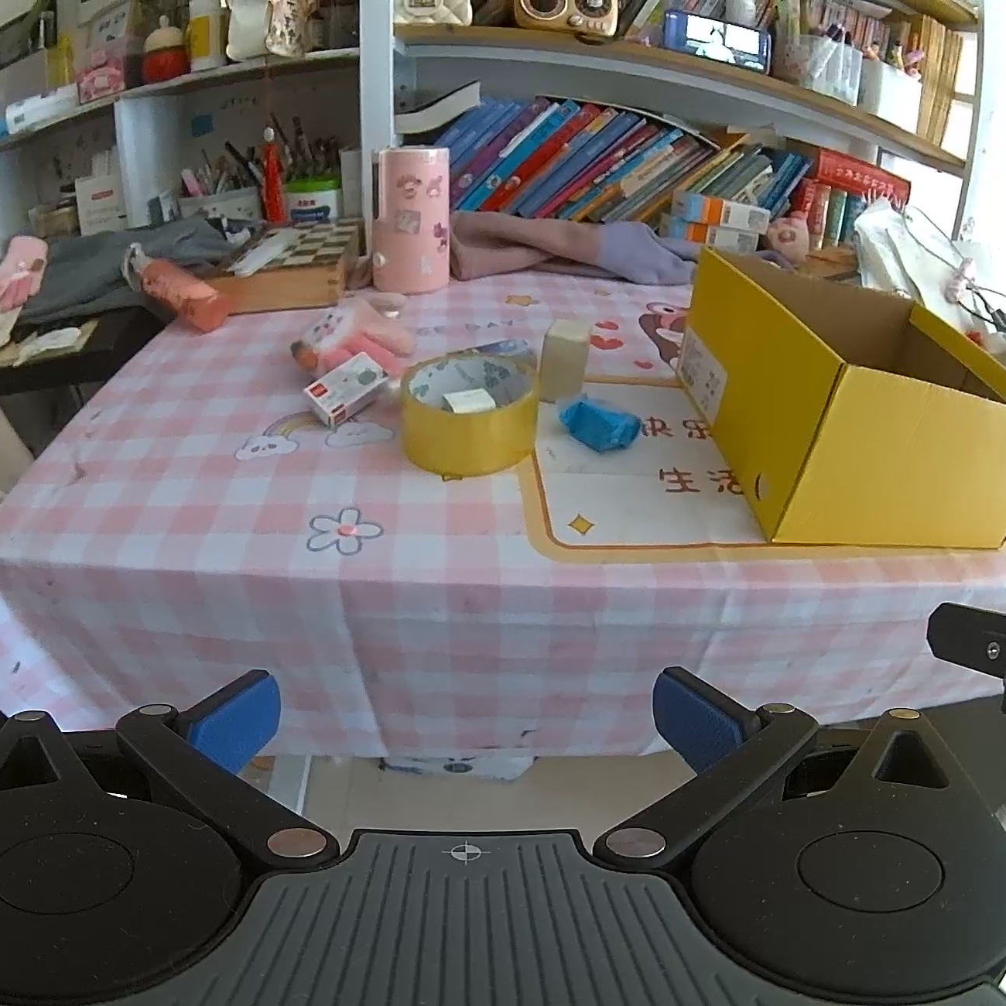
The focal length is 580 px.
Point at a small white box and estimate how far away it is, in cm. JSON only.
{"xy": [98, 197], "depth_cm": 68.8}
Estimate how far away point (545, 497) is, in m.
0.324
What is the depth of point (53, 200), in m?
0.806
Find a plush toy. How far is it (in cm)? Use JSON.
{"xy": [347, 330], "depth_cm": 39.8}
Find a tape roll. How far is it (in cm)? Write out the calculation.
Pixel: (442, 442)
Endpoints: (402, 415), (537, 415)
Span in pixels = 537 − 402 = 135 px
Actual span ≈ 7.9 cm
Depth = focal length × actual span ÷ span in pixels = 580 × 7.9 ÷ 135 = 33.9 cm
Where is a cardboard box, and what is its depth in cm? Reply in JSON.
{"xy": [859, 420], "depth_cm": 24.2}
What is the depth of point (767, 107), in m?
0.680
